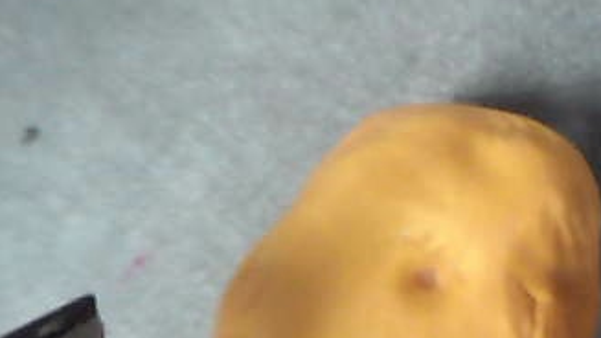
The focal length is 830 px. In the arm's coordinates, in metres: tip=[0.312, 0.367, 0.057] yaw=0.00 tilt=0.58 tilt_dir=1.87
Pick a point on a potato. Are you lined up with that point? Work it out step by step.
Potato: pixel (408, 337)
Spot straight below the gripper: (394, 318)
Error right in the picture ≈ 0.003 m
Error up in the picture ≈ -0.002 m
Picture right, in the arm's axes = (cos(yaw), sin(yaw)) = (cos(0.00), sin(0.00)) = (1.000, 0.000)
Picture up, in the arm's axes = (-sin(yaw), cos(yaw)) = (0.000, 1.000)
Move = error right * picture right + error up * picture up = 0.003 * (1.000, 0.000) + (-0.002) * (0.000, 1.000) = (0.003, -0.002) m
New position = tip + move = (0.312, 0.367) + (0.003, -0.002) = (0.315, 0.365) m
Distance to move = sqrt(0.003^2 + (-0.002)^2) = 0.004 m
Lined up (within 0.02 m)? 0.004 < 0.02, so yes
